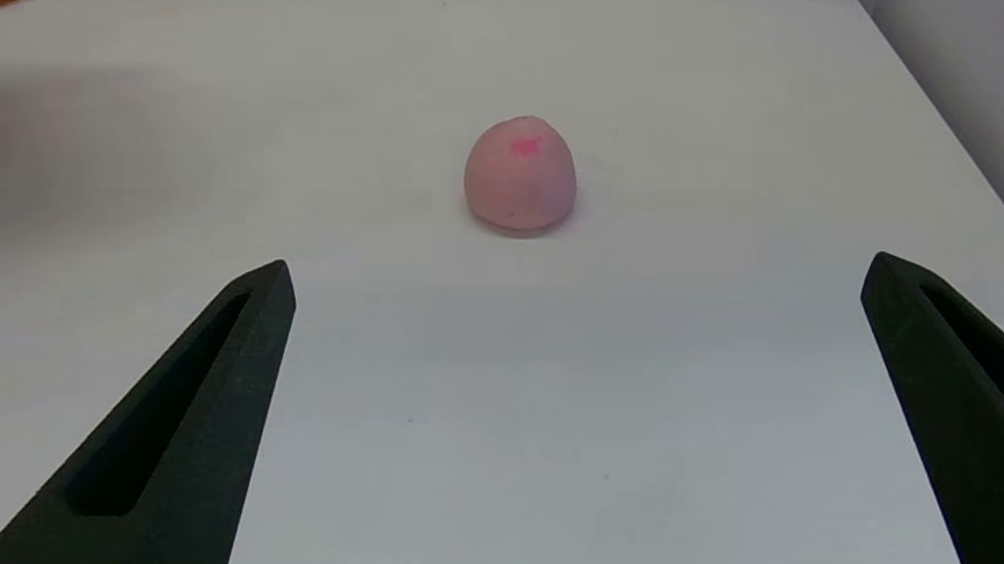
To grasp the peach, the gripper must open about fifty-eight millimetres.
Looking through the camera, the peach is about three hundred seventy-two millimetres away.
